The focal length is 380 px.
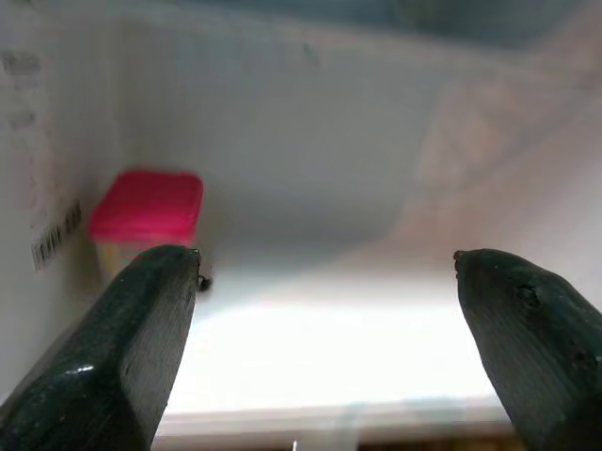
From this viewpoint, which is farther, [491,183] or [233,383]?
[491,183]

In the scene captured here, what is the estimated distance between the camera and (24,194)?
0.641 ft

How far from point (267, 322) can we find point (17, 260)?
0.488 ft

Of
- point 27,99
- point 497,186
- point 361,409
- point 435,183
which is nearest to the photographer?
point 27,99

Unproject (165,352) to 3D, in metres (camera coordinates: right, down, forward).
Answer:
(-0.026, 0.026, 0.074)

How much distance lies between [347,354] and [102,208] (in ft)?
0.591

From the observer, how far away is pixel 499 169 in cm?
32.8

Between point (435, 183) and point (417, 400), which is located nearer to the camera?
point (417, 400)

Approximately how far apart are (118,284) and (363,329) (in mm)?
226

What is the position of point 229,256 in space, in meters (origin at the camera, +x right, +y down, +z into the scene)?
(-0.059, 0.029, 0.318)

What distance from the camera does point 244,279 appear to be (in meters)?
0.297

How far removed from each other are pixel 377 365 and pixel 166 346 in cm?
20.1

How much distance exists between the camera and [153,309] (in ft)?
0.222

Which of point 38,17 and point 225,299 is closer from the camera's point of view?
point 38,17

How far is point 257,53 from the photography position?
0.994 feet

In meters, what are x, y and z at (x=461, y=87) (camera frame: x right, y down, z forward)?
(0.137, -0.113, 0.323)

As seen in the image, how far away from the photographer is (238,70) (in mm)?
307

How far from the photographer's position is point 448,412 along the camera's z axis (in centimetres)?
23.9

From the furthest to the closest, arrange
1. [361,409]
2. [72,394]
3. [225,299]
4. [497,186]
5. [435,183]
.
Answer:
[435,183]
[497,186]
[225,299]
[361,409]
[72,394]

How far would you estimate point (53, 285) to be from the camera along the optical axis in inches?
8.73

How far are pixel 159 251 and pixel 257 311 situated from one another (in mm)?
196

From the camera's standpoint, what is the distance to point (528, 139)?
0.298m

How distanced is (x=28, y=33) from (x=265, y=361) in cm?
22.0
